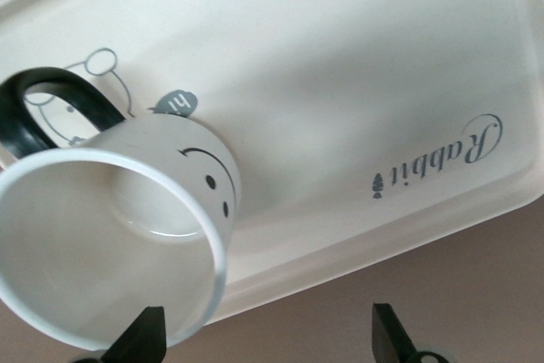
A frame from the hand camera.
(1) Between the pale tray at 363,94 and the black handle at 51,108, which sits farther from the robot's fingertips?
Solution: The black handle.
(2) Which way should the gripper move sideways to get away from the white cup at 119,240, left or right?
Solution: Right.
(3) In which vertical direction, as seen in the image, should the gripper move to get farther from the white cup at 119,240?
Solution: Down.
